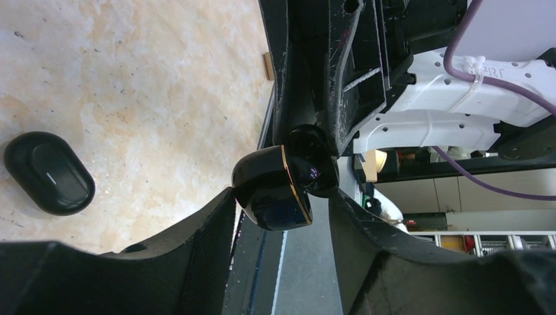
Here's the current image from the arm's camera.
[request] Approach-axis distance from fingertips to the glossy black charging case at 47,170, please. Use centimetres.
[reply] 4.0 cm
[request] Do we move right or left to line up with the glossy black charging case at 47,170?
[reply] left
